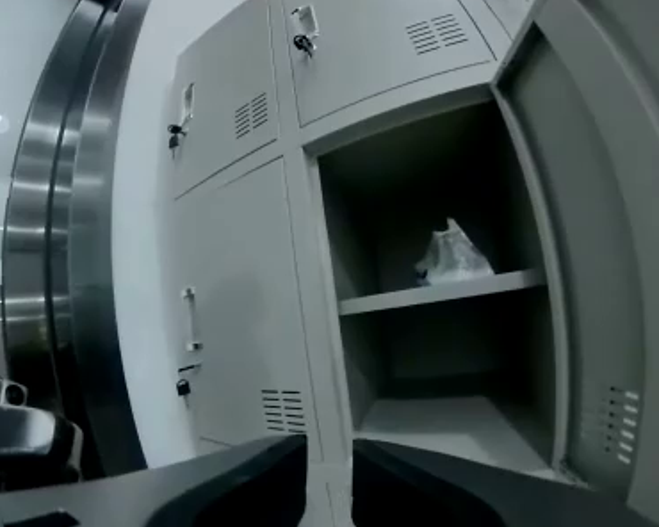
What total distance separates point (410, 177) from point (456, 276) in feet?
0.85

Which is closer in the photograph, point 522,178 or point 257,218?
point 522,178

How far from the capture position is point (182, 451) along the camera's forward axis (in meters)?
0.42

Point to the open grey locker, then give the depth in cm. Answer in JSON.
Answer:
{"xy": [435, 390], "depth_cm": 51.5}

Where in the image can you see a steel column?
(88, 214)

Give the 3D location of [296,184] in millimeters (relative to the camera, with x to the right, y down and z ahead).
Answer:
(-44, -108, 362)

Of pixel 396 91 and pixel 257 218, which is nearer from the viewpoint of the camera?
pixel 396 91

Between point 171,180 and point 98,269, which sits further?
point 171,180

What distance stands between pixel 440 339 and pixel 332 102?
0.54 metres

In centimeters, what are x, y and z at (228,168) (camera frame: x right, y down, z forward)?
(-16.4, -16.0, 42.8)

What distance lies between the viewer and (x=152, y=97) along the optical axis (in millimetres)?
550

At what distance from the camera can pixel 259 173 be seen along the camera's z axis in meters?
0.40

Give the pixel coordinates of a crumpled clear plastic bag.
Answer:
(453,251)

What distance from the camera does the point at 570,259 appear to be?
0.20 m

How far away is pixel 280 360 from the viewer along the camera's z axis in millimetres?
345

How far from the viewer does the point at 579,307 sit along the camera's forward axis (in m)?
0.19

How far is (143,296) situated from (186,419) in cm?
25.4

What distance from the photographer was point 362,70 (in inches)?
13.20

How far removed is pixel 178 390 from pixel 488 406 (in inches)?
21.13

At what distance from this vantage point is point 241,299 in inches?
15.23
